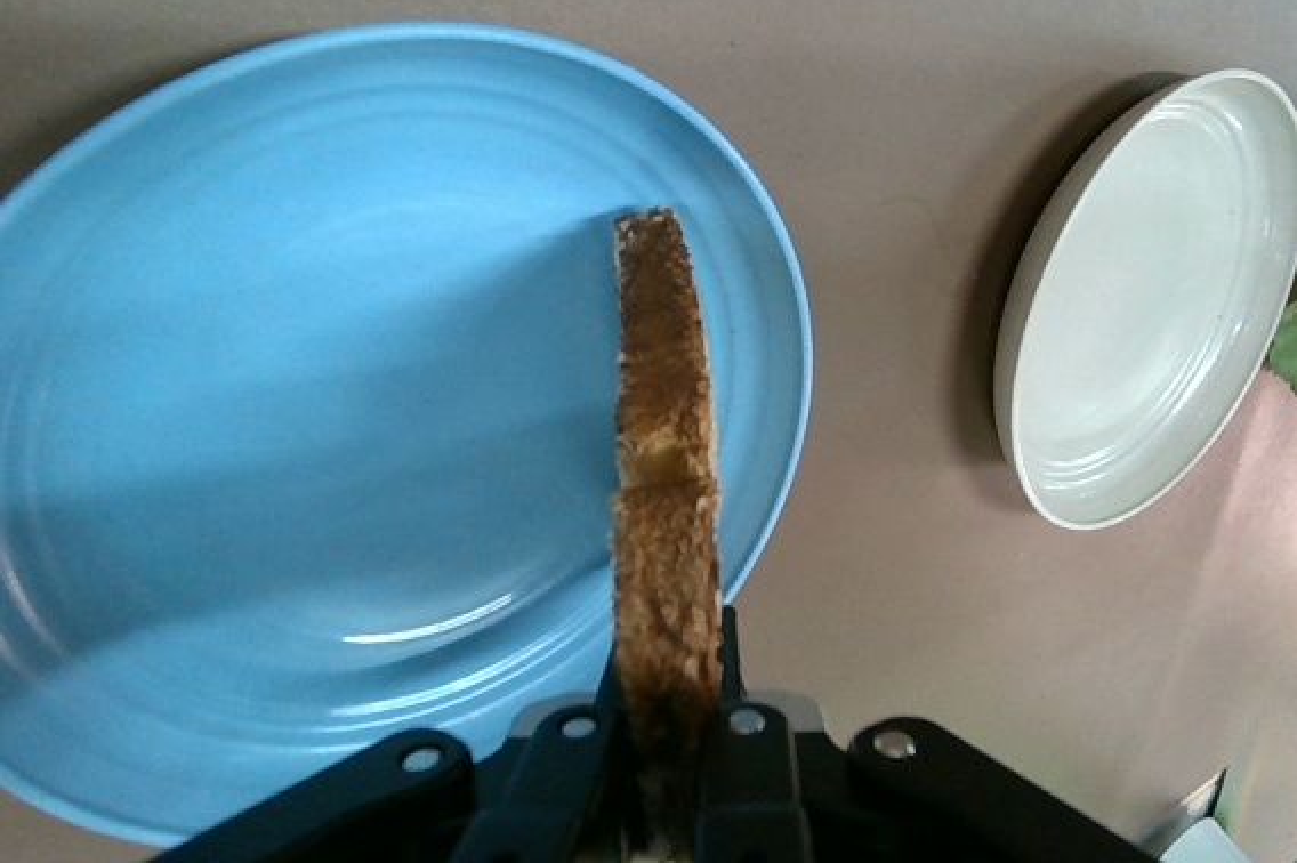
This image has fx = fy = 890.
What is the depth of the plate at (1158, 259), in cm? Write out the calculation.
True size ≈ 19.5 cm
Edges: (1058, 523), (1235, 70)
Size in pixels = √((1235 - 1058)² + (523 - 70)²) = 486 px
Distance = focal length · true size / size in pixels = 890 · 19.5 / 486 = 35.7 cm
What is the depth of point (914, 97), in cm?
27.9
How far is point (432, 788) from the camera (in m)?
0.105
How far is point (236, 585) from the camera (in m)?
0.198
